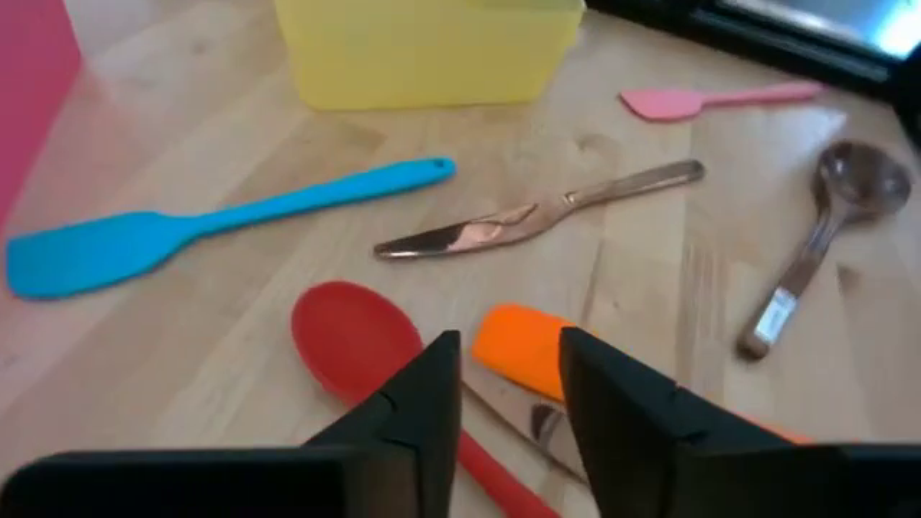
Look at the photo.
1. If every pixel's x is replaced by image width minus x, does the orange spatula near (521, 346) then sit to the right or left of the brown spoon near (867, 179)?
right
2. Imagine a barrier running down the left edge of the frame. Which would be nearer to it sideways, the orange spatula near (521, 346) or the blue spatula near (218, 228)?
the blue spatula
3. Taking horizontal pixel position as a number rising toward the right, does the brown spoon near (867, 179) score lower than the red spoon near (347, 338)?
no
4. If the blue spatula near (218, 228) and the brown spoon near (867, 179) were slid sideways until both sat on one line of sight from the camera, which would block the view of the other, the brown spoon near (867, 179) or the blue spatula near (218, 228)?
the blue spatula
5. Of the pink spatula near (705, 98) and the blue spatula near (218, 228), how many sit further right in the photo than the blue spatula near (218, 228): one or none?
one
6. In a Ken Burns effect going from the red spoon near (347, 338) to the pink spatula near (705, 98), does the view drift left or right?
right
